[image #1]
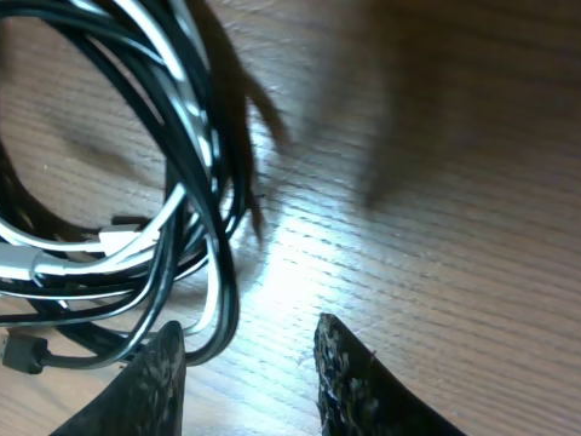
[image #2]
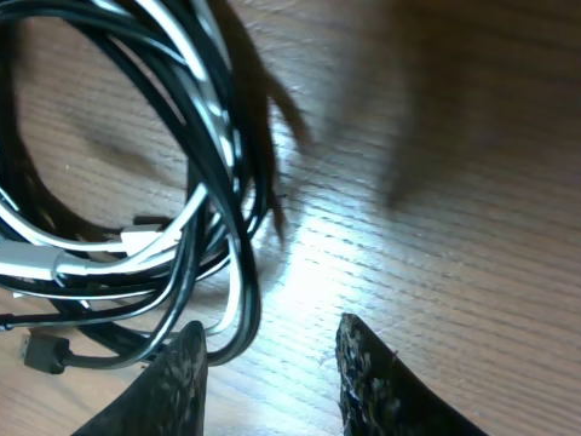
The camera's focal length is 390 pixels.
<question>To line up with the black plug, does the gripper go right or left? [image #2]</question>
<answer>left</answer>
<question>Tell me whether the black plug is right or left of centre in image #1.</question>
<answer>left</answer>
